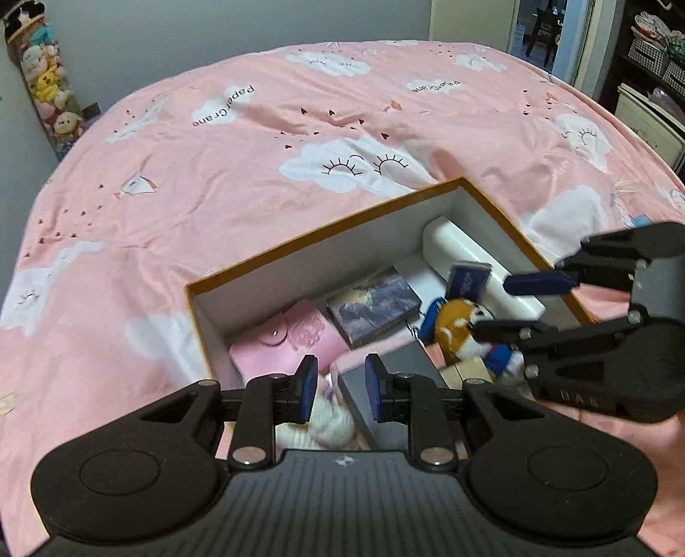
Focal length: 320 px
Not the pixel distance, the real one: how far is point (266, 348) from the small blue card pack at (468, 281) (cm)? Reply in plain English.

Best guess: 21.4 cm.

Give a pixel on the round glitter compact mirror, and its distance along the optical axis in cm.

I can't answer that: there isn't a round glitter compact mirror in the photo.

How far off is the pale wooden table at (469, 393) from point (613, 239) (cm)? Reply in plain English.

There isn't a pale wooden table in this view.

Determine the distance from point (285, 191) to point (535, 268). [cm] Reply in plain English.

approx 32.7 cm

